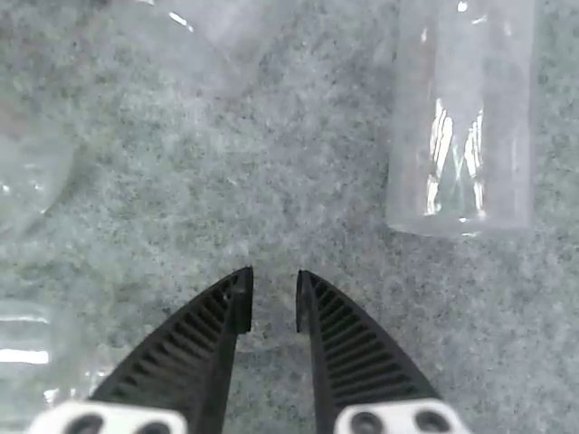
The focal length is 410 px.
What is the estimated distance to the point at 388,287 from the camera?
143 millimetres

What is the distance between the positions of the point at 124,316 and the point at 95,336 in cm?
1.0

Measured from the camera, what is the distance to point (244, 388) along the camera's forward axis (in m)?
0.133

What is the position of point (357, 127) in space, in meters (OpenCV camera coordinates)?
(0.021, -0.032, 0.145)

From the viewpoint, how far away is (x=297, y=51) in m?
0.145

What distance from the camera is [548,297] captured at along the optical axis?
5.96 inches

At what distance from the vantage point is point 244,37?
0.469ft

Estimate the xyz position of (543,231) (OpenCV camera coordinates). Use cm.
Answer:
(9.2, 0.5, 15.3)

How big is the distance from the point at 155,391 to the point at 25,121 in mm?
101

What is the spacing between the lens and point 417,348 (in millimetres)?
143

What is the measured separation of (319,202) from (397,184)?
2.9 centimetres

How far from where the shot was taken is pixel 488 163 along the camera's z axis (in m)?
0.152

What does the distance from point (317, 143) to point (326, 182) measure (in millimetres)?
14

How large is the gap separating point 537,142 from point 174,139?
134 mm

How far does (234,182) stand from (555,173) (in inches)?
4.75

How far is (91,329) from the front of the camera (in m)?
0.128

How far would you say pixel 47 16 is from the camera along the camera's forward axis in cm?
13.5

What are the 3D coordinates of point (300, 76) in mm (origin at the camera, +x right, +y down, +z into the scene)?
(1, -50, 144)
